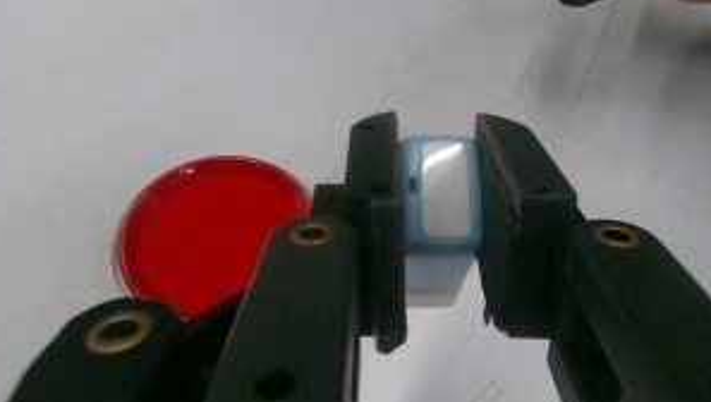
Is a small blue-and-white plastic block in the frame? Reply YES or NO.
YES
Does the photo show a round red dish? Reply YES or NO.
YES
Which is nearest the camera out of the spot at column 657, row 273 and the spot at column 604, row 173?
the spot at column 657, row 273
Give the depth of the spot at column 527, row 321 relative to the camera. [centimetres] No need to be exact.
9 cm
